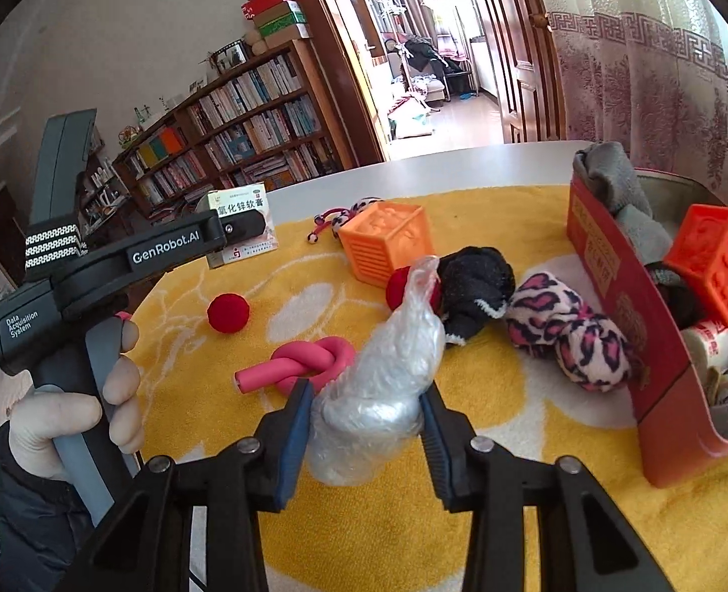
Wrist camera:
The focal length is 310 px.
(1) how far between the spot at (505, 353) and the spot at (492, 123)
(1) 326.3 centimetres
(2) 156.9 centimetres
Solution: 1
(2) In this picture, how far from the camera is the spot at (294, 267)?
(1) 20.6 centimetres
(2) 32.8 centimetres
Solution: 2
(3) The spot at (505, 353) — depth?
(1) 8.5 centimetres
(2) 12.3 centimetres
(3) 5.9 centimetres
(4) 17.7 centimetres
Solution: 4
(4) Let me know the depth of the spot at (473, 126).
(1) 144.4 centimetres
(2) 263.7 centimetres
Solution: 2
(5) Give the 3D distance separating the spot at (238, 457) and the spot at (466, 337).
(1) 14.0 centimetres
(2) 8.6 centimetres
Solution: 1
